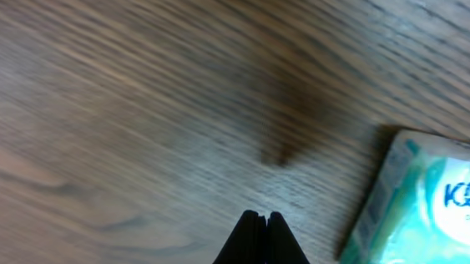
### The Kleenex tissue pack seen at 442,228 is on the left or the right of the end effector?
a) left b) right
b

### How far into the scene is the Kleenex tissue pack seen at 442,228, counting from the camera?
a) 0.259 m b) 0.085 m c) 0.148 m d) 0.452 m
b

